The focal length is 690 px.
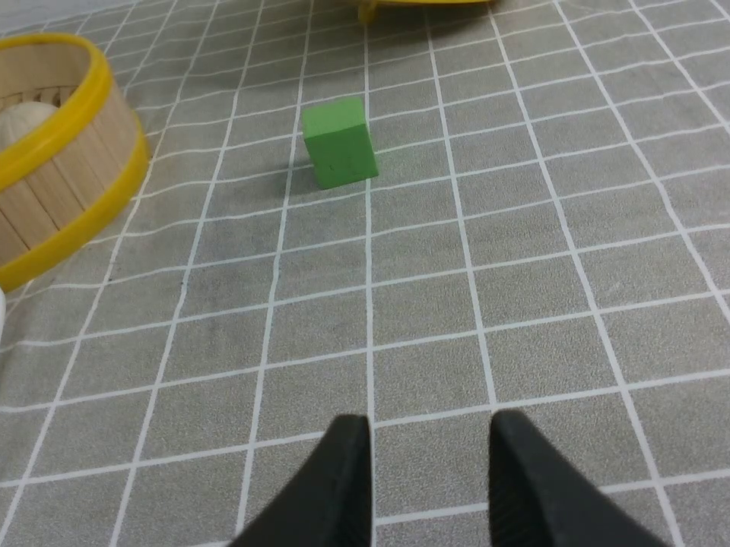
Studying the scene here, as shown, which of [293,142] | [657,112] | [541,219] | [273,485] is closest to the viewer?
[273,485]

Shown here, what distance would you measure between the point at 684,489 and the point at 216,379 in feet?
0.633

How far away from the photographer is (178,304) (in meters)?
0.354

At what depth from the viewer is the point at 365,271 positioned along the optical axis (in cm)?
34.0

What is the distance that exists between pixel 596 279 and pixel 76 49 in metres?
0.375

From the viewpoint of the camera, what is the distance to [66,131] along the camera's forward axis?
39.2cm

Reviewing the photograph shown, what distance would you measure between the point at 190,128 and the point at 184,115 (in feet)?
0.076

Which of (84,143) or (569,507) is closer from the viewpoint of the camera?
(569,507)

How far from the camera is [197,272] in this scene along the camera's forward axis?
0.369 meters

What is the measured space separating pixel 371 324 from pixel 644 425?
0.123 meters

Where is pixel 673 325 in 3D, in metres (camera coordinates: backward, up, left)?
(-0.272, -0.021, -0.124)

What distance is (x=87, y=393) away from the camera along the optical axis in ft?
1.053

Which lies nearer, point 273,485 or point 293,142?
point 273,485

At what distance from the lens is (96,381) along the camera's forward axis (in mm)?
325

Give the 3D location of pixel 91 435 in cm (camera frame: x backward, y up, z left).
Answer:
(-30.1, -6.9, 11.6)

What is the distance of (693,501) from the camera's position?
218 mm

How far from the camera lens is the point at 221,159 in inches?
17.92

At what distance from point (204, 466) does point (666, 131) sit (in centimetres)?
28.9

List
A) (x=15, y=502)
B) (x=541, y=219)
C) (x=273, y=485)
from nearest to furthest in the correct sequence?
(x=273, y=485) → (x=15, y=502) → (x=541, y=219)

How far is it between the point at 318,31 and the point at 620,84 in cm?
26.9

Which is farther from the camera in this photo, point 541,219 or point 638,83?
point 638,83

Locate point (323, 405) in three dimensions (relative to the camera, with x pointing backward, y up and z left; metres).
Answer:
(-0.283, -0.054, 0.017)

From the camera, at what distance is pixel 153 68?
596mm
